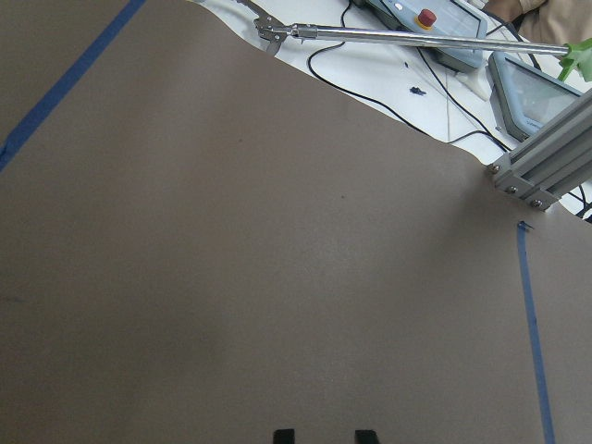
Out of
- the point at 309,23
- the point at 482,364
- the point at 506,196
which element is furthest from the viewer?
the point at 309,23

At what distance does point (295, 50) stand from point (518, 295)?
0.42m

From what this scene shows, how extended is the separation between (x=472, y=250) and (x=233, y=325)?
22.8 cm

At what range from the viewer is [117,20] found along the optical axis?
1.105 ft

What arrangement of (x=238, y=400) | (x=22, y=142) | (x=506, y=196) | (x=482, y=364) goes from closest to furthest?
1. (x=238, y=400)
2. (x=22, y=142)
3. (x=482, y=364)
4. (x=506, y=196)

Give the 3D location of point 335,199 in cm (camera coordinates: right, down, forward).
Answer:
(3.0, -2.0, 33.6)

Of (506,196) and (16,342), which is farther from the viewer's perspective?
(506,196)

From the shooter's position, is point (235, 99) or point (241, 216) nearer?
point (241, 216)

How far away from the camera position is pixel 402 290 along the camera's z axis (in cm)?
31.8

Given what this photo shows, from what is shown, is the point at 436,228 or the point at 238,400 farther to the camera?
the point at 436,228

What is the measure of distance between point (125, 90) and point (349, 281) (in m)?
0.21

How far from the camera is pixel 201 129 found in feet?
1.04

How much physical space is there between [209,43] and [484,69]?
2.109 ft

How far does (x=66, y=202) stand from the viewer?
0.25 m

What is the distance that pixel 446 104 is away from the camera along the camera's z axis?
693 mm

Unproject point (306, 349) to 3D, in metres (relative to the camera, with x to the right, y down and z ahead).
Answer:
(0.006, 0.076, 0.262)

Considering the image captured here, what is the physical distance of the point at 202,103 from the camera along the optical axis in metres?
0.33

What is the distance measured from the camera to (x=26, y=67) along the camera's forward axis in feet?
0.92

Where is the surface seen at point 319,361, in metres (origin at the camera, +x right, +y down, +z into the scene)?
(0.014, 0.083, 0.262)

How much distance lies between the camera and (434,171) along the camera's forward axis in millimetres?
407

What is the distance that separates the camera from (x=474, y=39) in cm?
71.1

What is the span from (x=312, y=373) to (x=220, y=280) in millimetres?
78

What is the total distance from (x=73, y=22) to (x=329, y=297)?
0.28 meters
